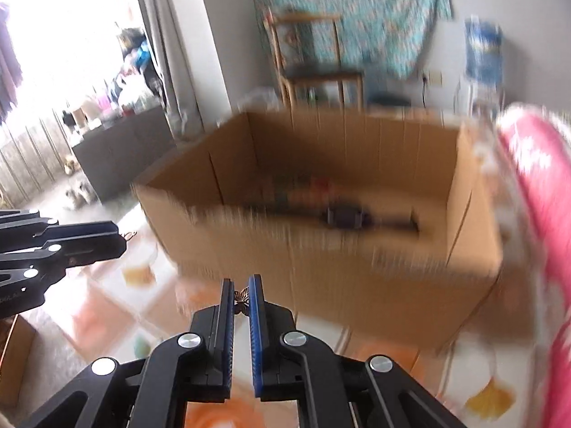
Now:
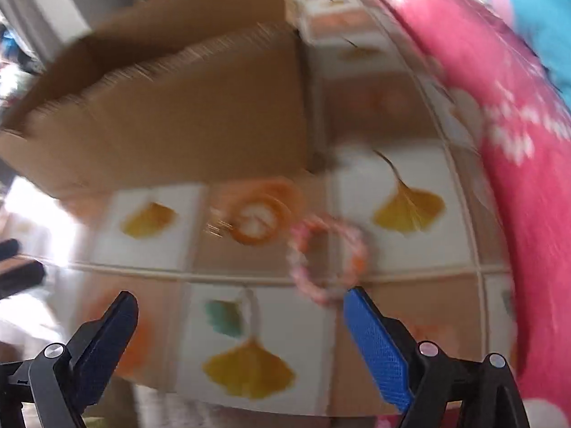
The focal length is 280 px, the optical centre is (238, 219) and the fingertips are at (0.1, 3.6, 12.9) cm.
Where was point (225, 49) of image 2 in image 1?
[446, 274]
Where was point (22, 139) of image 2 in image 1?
[189, 221]
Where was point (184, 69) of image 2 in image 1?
[404, 270]
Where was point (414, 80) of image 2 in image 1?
[528, 277]
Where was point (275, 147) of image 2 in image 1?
[425, 332]
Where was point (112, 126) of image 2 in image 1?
[301, 267]
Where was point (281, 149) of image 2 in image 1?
[428, 334]
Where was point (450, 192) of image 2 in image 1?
[521, 390]
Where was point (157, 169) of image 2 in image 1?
[318, 307]
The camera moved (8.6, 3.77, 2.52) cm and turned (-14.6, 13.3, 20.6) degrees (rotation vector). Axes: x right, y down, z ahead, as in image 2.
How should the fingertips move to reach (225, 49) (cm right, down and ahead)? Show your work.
Same point in image 1: (446, 274)
Lens distortion: too large to triangulate
Depth ≈ 11.3 cm
Right of the camera ≈ -0.6 cm
Down from the camera ≈ -7.9 cm
From the fingertips = (right, down, depth) − fingertips = (-0.6, -7.9, 11.3) − (0.1, 3.6, 12.9) = (-0.7, -11.5, -1.6) cm
Between the fingers? no
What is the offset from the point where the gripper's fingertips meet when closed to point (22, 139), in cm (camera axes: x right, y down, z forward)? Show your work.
Same point in image 1: (189, 221)
Lens distortion: too large to triangulate
Depth ≈ 17.3 cm
Right of the camera ≈ -17.9 cm
Down from the camera ≈ -6.6 cm
From the fingertips = (right, down, depth) − fingertips = (-17.9, -6.6, 17.3) − (0.1, 3.6, 12.9) = (-18.0, -10.2, 4.4) cm
Between the fingers? no
